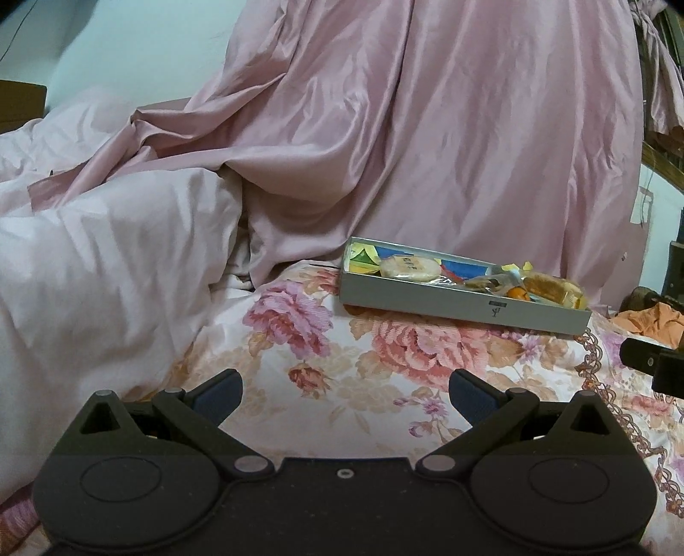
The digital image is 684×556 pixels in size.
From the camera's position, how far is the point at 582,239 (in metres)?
0.65

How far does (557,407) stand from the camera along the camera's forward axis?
78 mm

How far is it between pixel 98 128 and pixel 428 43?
651 mm

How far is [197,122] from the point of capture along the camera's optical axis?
0.40m

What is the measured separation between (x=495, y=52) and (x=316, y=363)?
0.76 m

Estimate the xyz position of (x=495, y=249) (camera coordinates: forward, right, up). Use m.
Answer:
(0.661, 0.337, 0.102)

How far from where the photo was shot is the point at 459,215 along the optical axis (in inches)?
24.85

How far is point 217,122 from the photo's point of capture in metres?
0.43

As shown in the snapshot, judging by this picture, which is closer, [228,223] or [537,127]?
[228,223]

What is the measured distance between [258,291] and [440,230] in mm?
420

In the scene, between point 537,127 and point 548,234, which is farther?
point 548,234

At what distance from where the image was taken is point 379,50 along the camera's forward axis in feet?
1.64

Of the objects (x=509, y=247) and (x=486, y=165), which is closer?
(x=486, y=165)

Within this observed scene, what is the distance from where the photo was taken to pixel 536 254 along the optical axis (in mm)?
686

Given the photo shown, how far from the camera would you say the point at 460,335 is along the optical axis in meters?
0.36

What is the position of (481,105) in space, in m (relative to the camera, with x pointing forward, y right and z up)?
(0.571, 0.299, 0.419)

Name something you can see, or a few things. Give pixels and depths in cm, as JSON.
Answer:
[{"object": "white quilt", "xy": [107, 273], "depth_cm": 17.4}]

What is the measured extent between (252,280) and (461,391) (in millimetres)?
393
